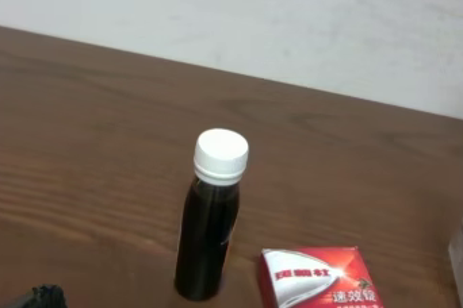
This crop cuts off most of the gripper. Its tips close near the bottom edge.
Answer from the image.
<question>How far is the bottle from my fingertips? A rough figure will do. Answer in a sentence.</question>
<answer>The gap between the jaw tips and the bottle is about 6 inches.</answer>
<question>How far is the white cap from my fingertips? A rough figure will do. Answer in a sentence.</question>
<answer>The gap between the jaw tips and the white cap is about 6 inches.</answer>
